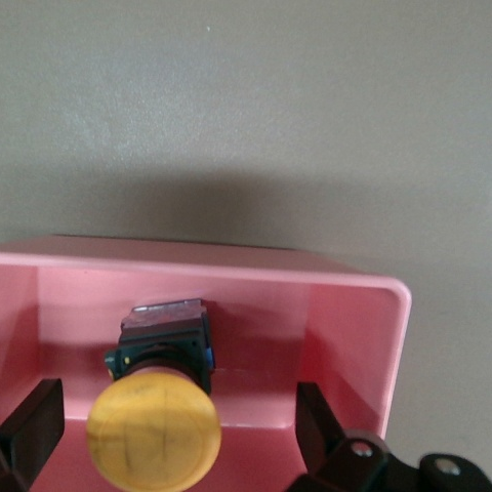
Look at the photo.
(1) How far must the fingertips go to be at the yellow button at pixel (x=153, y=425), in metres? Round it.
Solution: 0.06
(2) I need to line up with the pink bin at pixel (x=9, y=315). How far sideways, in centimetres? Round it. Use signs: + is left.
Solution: 7
